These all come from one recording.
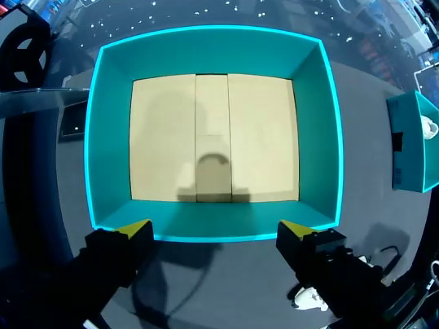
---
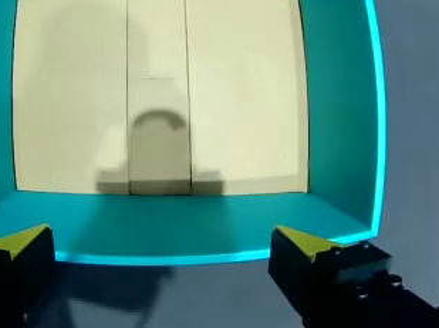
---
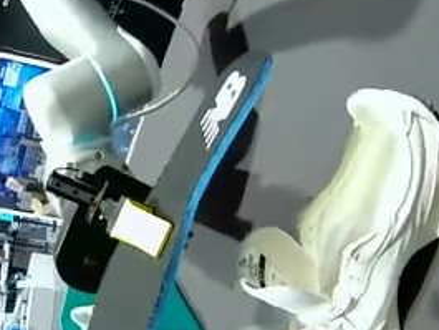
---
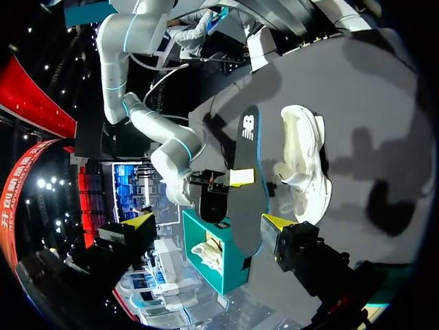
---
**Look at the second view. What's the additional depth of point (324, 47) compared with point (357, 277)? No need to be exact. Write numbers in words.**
Twenty-two centimetres

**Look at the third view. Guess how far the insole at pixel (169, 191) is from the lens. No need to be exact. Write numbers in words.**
Twenty-three centimetres

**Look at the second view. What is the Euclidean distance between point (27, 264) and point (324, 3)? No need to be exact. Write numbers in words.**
Thirty-three centimetres

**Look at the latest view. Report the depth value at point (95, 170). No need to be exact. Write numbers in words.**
Four hundred seventeen centimetres

